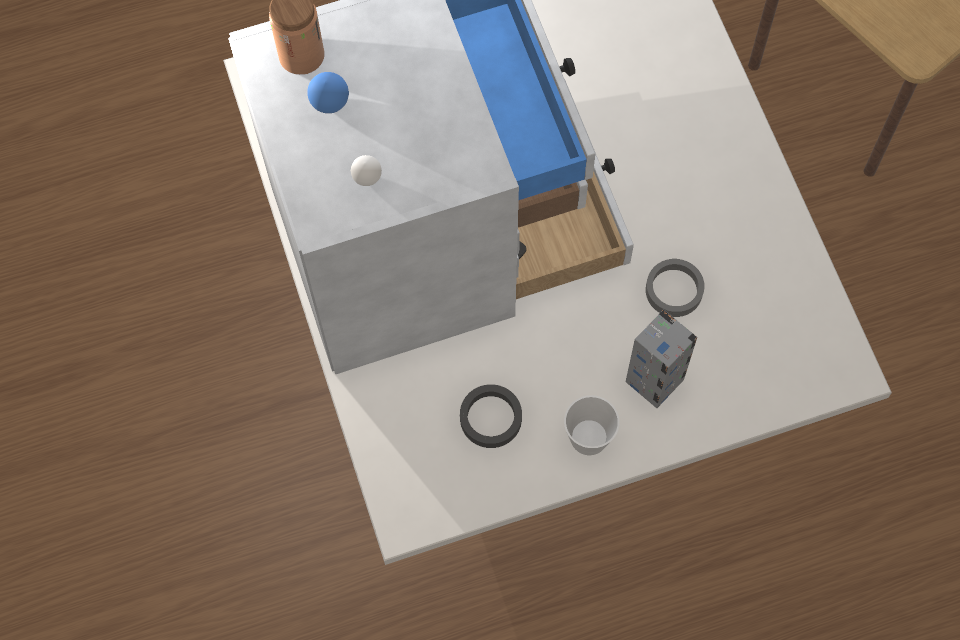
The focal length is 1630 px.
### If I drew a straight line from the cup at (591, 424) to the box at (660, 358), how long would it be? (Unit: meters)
Taking depth into account, the cup at (591, 424) and the box at (660, 358) are 0.2 m apart.

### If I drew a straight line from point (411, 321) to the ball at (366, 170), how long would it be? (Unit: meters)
Taking depth into account, point (411, 321) and the ball at (366, 170) are 0.4 m apart.

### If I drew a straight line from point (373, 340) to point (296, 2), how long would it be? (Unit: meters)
Taking depth into account, point (373, 340) and point (296, 2) are 0.6 m apart.

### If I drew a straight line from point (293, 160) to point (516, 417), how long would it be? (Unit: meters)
Taking depth into account, point (293, 160) and point (516, 417) are 0.6 m apart.

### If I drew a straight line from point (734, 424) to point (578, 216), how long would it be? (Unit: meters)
Taking depth into account, point (734, 424) and point (578, 216) are 0.4 m apart.

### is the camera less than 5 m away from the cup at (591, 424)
yes

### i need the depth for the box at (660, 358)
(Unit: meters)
Looking through the camera, the box at (660, 358) is about 2.5 m away.

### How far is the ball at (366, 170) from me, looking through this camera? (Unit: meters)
The ball at (366, 170) is at a depth of 2.2 m.

